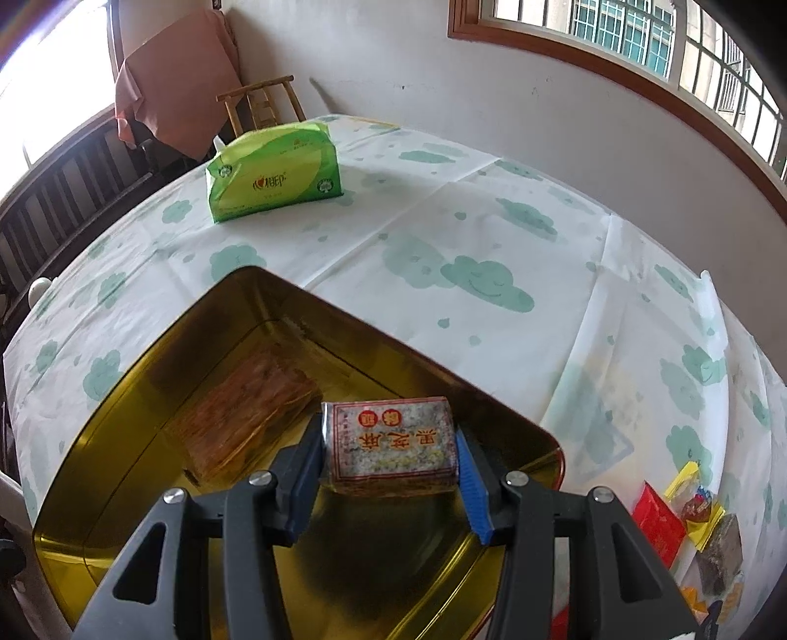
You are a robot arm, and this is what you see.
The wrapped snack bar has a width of 5 cm.
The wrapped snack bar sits 10 cm from the camera.
